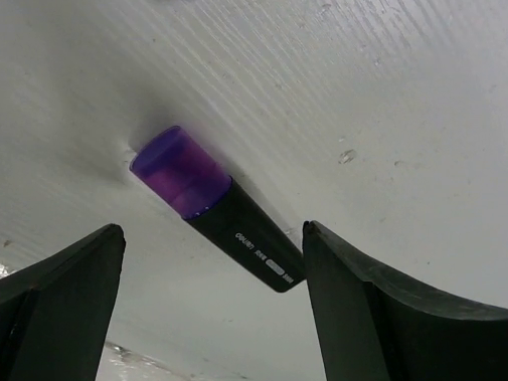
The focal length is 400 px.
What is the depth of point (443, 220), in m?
0.210
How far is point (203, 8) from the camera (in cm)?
13.4
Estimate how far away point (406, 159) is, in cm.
18.4
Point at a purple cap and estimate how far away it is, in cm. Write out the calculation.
Position in the image: (174, 166)
Opposite edges: (149, 143), (213, 204)
Apparent size = sqrt((213 - 149)^2 + (204 - 143)^2) = 88 px
True size: about 3.5 cm
Distance = focal length * true size / apparent size = 400 * 3.5 / 88 = 15.9 cm
